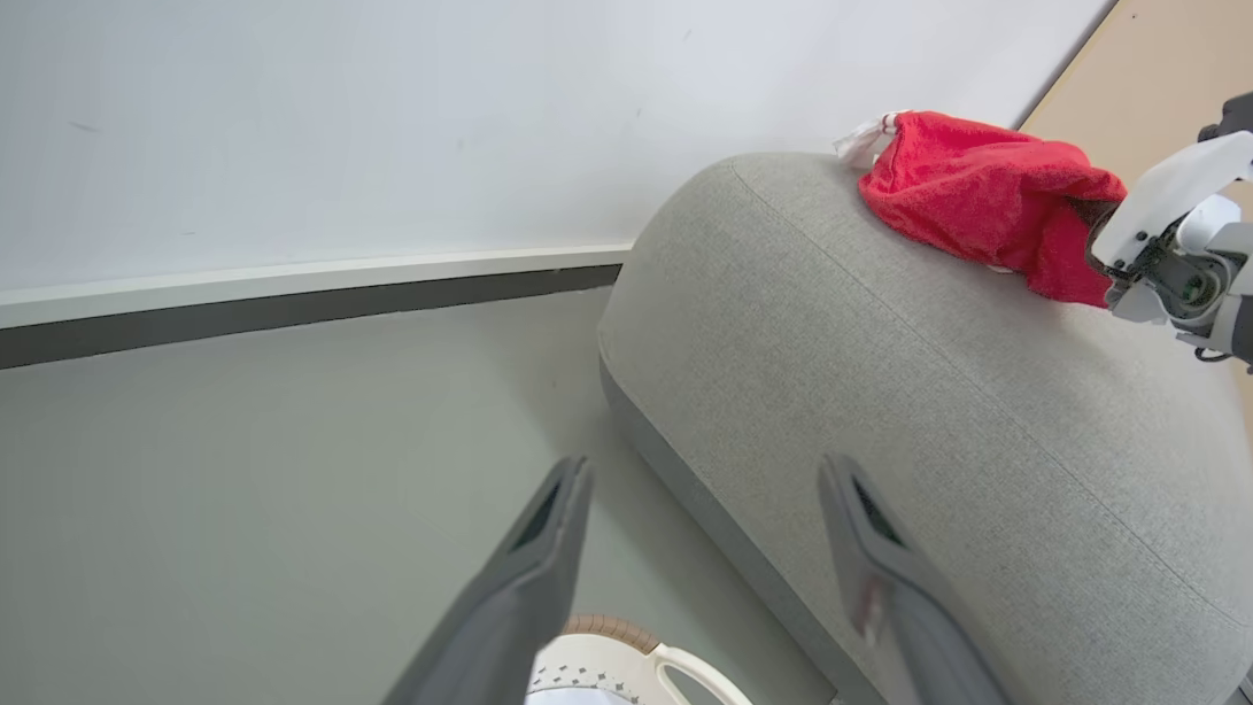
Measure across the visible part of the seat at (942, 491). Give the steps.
Physical size ≈ 54.3 cm
Edges: (603, 314), (1252, 653)
Apparent size = √((1252 - 603)² + (653 - 314)²) = 732 px
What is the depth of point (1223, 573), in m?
0.339
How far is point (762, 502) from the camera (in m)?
0.467
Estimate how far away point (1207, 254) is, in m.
0.315
